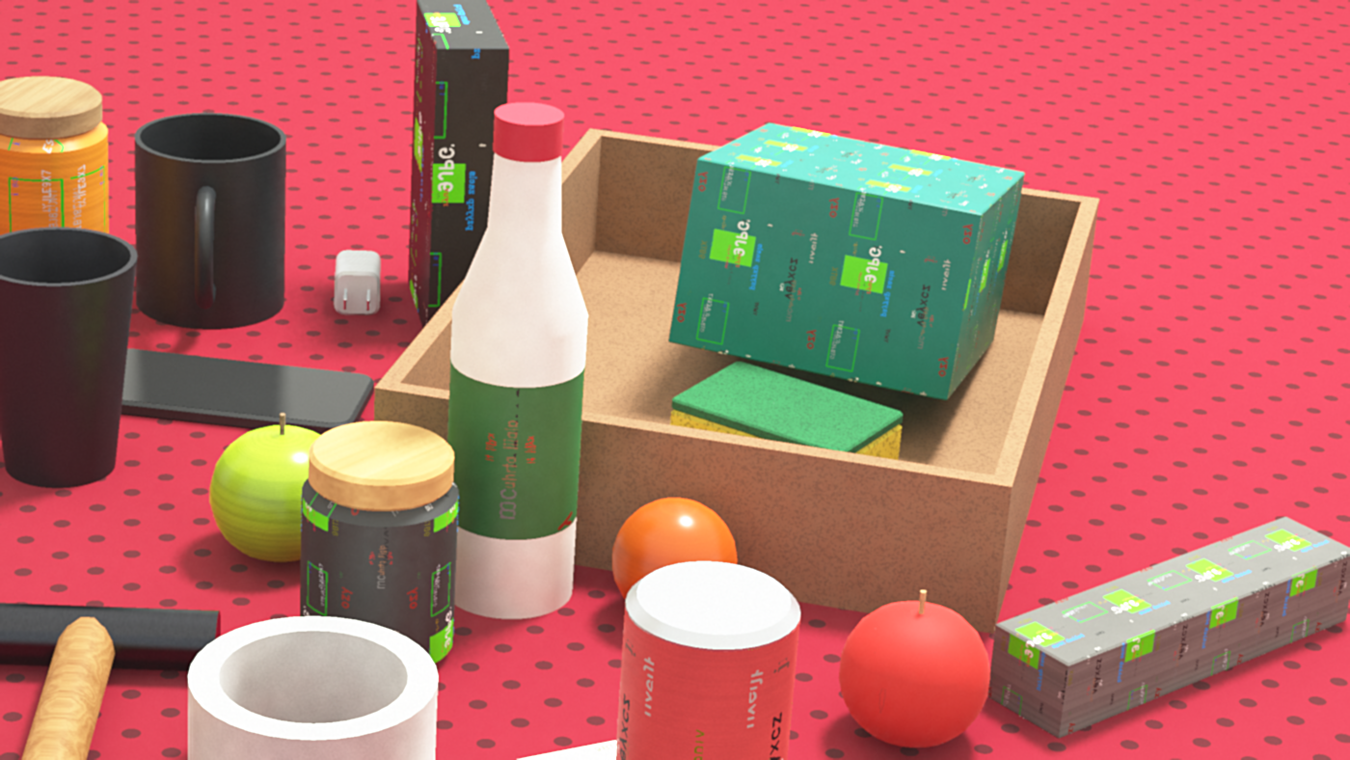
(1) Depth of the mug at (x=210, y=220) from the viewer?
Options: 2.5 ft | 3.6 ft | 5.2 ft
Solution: 5.2 ft
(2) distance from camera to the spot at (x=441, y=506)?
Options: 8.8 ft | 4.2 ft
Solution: 4.2 ft
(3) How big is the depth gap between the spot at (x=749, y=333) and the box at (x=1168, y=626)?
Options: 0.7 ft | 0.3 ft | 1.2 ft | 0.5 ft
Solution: 0.7 ft
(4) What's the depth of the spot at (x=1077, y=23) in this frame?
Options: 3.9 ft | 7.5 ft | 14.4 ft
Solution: 7.5 ft
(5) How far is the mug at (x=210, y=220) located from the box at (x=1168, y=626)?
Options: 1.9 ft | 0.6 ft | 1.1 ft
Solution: 1.9 ft
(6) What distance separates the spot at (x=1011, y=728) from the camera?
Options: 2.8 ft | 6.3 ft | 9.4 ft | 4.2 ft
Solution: 4.2 ft
